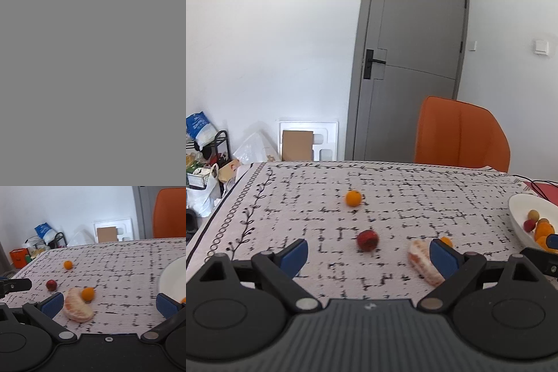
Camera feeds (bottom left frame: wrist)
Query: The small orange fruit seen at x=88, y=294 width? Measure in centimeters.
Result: 2.4 centimeters.
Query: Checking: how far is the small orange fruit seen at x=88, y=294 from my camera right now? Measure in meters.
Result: 0.255 meters.
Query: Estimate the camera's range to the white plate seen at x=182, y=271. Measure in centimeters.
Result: 24.2 centimeters.
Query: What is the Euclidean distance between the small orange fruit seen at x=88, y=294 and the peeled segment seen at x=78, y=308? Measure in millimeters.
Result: 37 millimeters.
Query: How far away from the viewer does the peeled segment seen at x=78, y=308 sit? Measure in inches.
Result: 8.9 inches.
